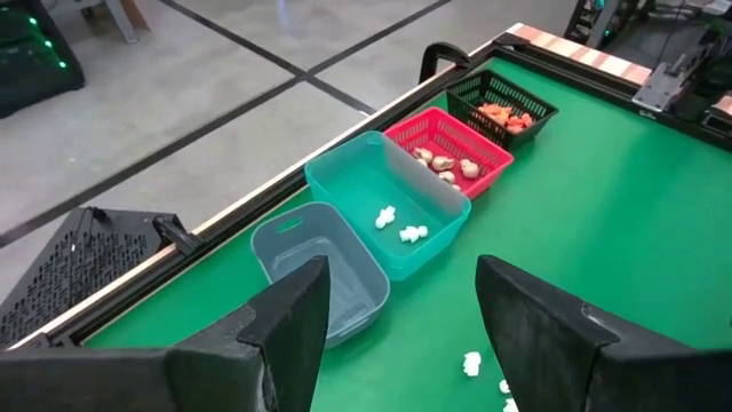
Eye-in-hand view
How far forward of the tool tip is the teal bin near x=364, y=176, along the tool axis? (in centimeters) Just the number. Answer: 43
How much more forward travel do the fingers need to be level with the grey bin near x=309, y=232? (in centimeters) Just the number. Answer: 33
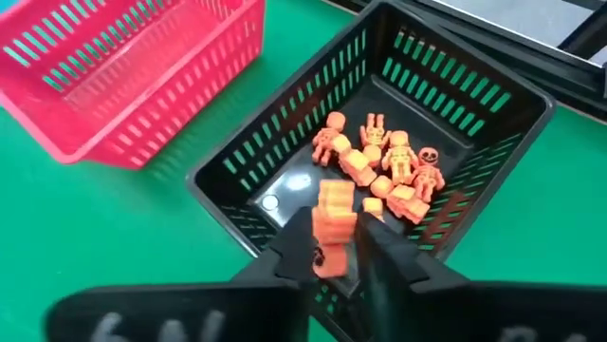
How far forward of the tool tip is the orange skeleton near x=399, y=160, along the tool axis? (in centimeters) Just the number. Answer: 8
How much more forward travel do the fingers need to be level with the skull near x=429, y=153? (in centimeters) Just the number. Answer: 8
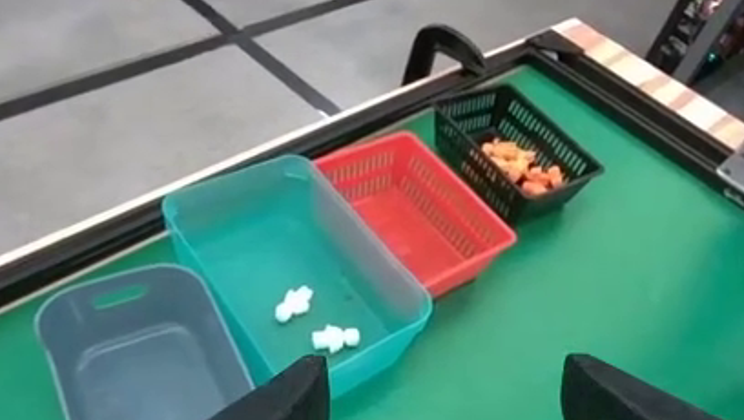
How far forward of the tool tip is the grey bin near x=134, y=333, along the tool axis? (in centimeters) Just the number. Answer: 29
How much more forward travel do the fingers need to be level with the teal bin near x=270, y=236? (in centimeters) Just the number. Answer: 39
